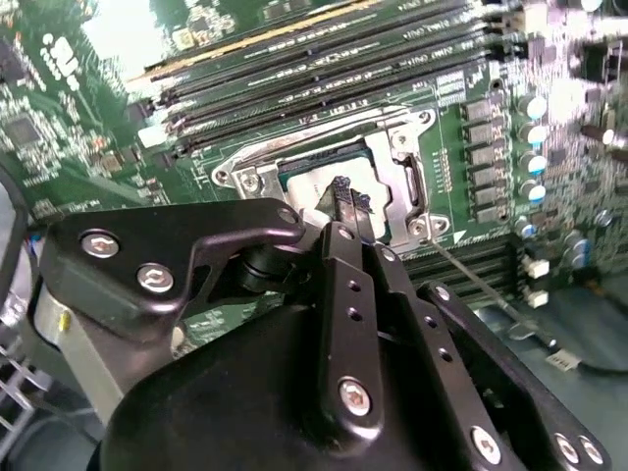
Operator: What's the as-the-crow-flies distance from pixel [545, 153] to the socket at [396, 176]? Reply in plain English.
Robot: Estimated: 0.071 m.
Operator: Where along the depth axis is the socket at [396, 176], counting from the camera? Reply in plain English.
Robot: Looks like 0.174 m.
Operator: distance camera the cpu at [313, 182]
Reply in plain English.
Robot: It's about 0.174 m away.
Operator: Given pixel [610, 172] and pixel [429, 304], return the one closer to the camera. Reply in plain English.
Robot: The nearer one is pixel [429, 304].
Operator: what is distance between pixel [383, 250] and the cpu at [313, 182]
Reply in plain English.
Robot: roughly 0.060 m
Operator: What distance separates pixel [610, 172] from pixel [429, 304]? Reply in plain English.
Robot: That's roughly 0.147 m.
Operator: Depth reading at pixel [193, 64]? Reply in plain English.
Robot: Somewhere near 0.153 m.
